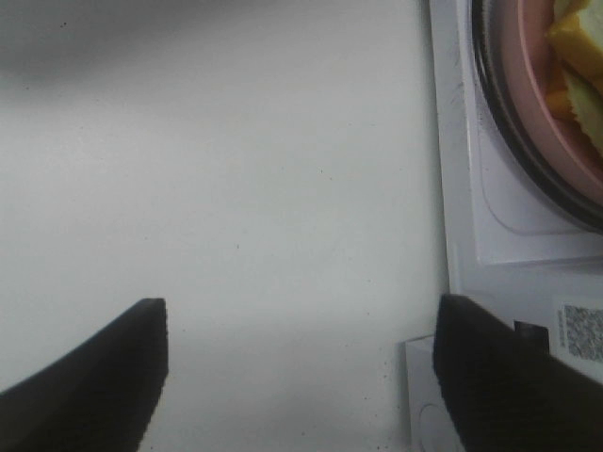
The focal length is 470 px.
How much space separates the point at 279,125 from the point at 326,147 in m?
0.034

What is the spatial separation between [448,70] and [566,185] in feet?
0.329

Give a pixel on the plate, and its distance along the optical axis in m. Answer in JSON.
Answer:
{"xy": [537, 95], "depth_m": 0.256}

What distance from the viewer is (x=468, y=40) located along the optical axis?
11.49 inches

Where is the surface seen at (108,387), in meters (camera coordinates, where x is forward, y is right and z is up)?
(0.086, -0.035, -0.032)

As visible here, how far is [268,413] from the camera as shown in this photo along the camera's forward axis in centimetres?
27.8

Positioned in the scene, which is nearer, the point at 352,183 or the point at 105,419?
the point at 105,419

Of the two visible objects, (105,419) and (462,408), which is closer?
(105,419)

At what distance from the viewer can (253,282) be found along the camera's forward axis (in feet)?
0.927

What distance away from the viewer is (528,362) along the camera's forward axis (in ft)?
0.277

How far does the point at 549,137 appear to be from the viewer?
26.2 cm

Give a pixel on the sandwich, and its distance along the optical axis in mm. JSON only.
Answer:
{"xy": [576, 38], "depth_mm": 250}

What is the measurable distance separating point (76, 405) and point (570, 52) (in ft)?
0.933

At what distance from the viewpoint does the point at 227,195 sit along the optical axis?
11.14 inches

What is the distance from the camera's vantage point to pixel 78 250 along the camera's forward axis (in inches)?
10.04

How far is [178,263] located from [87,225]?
5.3cm

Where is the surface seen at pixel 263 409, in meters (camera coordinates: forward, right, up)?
(0.278, -0.022, -0.118)

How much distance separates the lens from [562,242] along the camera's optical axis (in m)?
0.297
